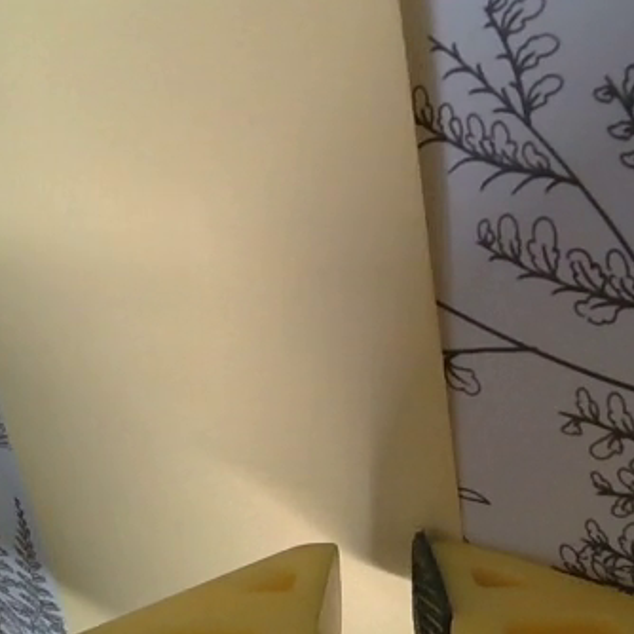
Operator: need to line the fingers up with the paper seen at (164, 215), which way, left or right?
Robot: left
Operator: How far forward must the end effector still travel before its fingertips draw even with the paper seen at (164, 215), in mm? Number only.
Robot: 21
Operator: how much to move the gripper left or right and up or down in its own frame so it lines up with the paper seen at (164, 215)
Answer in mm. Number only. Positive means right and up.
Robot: -28, 40
